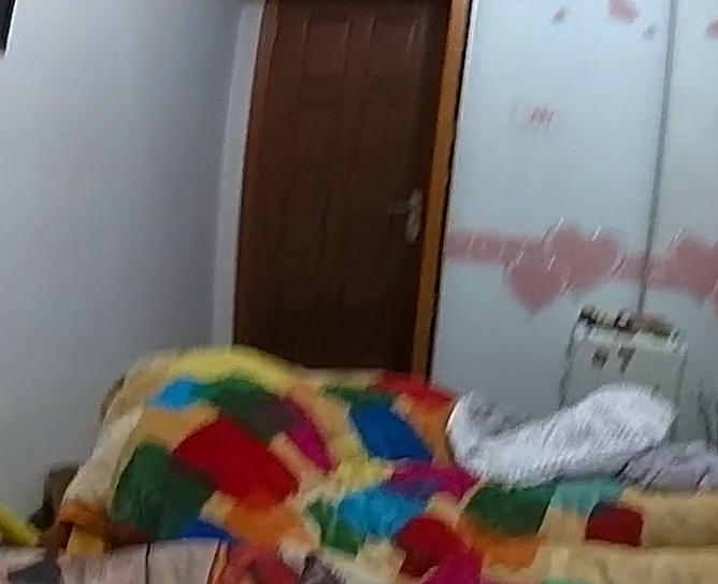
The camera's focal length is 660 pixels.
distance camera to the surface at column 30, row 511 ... 164 centimetres
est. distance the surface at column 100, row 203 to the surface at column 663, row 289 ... 191 centimetres
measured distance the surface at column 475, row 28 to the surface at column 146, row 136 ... 120 centimetres
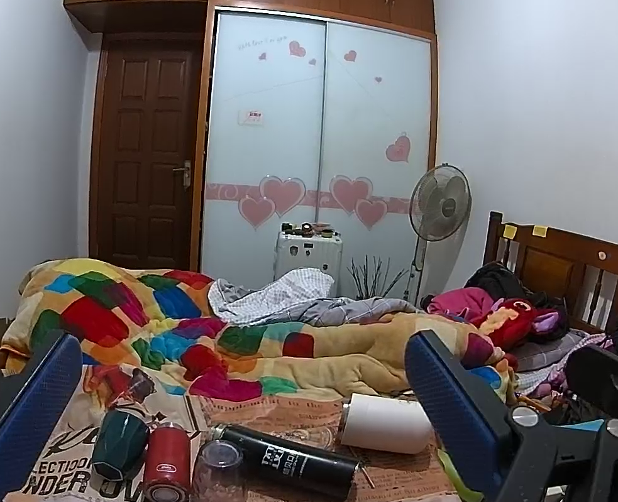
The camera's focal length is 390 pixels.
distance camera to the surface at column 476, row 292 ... 160 centimetres
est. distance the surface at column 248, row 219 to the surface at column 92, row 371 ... 175 centimetres
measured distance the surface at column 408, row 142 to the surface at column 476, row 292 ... 126 centimetres
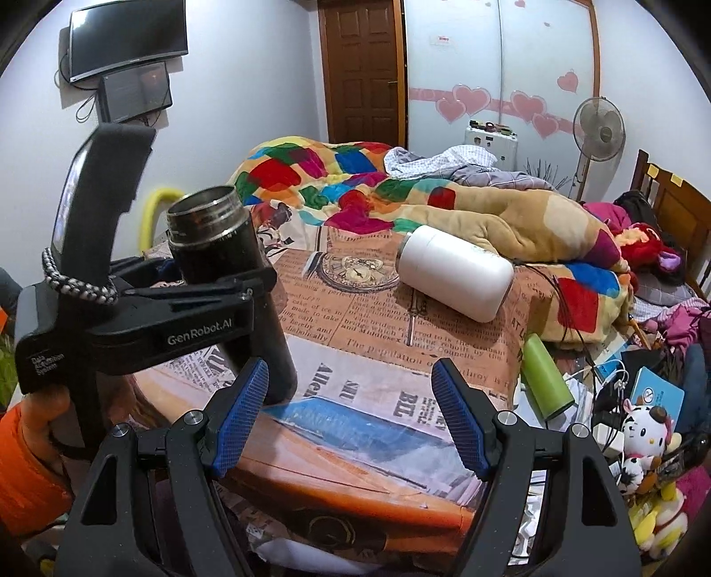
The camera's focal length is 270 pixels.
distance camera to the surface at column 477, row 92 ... 142 centimetres
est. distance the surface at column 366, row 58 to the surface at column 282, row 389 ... 293 centimetres
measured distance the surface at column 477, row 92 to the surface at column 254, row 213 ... 187 centimetres
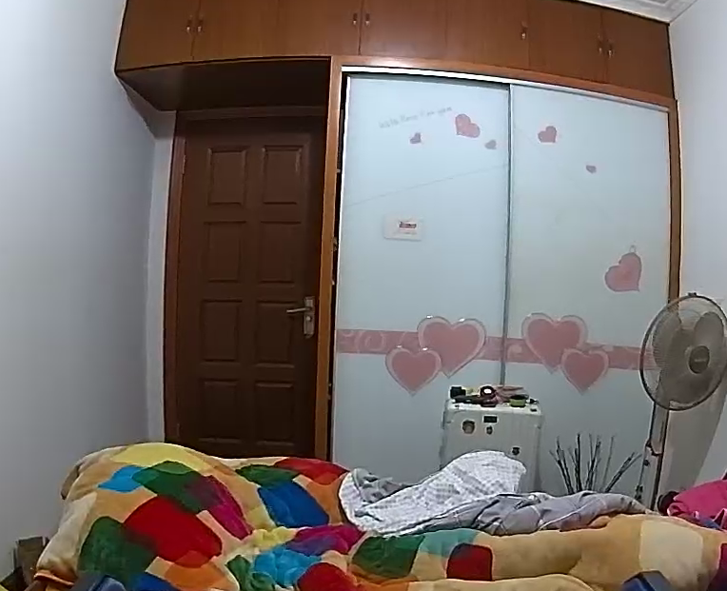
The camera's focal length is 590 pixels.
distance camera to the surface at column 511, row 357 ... 241 centimetres
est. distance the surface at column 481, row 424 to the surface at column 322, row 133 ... 181 centimetres
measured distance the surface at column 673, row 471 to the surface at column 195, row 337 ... 248 centimetres
